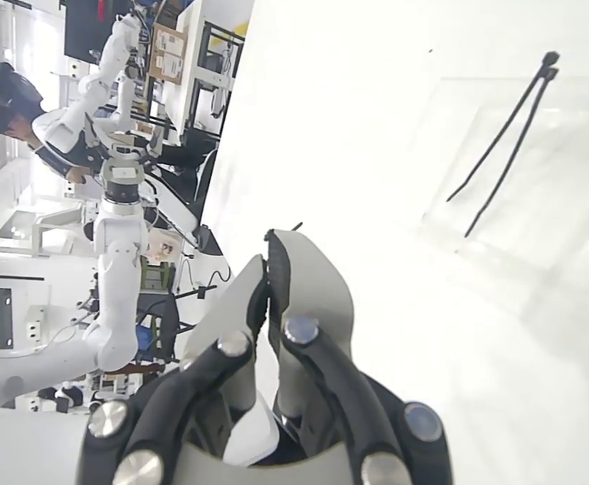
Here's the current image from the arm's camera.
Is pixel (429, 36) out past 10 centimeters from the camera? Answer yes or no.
Yes
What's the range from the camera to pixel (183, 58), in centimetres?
Somewhere near 165.4 centimeters.
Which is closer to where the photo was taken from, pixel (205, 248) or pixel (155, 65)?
Pixel (155, 65) is nearer.
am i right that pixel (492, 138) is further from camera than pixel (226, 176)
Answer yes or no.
No
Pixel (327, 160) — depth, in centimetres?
I'd say 37.6 centimeters.
